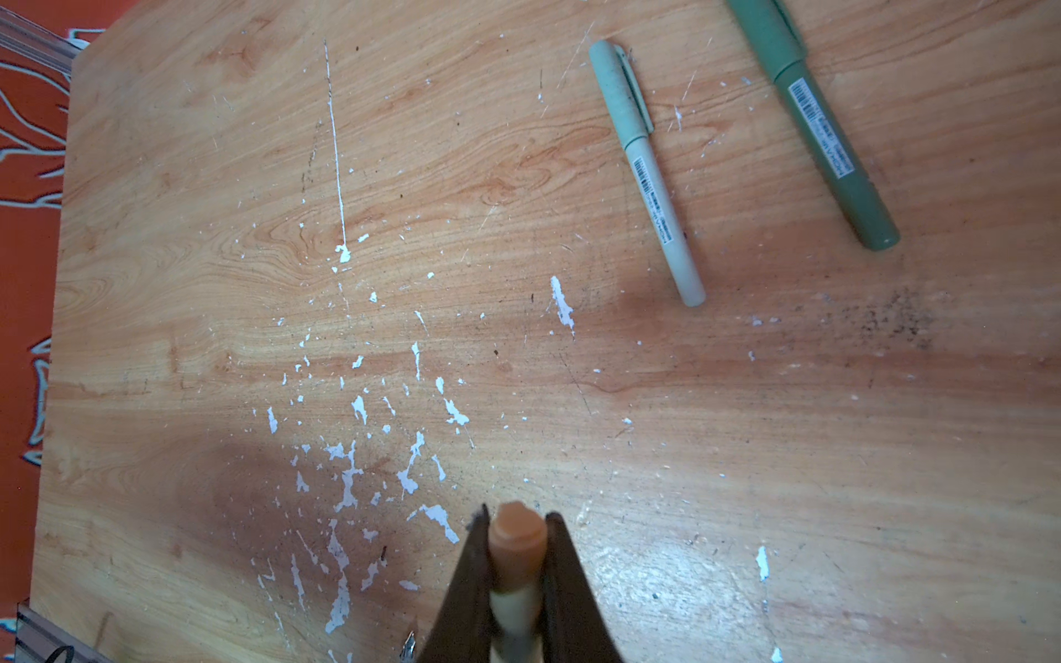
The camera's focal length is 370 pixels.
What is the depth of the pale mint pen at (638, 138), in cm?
18.1
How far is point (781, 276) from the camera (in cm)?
16.2
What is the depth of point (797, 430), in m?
0.155
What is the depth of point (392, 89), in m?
0.270
